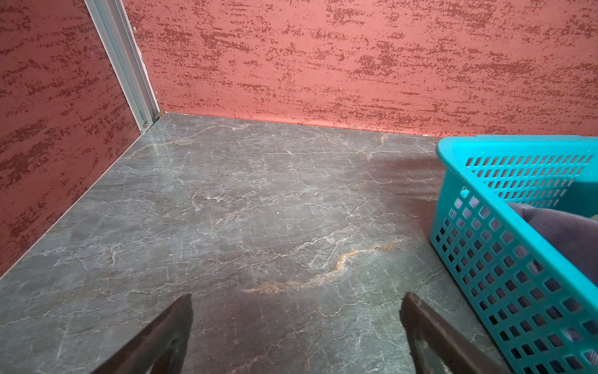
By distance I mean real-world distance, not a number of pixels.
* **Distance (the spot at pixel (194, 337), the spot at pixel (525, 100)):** 64.3cm
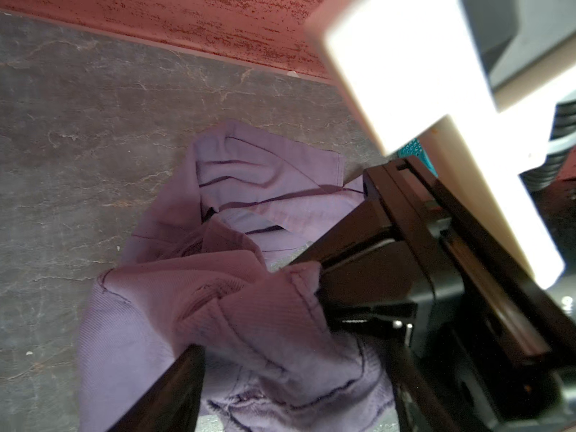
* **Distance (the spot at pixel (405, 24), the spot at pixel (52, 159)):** 50.0cm
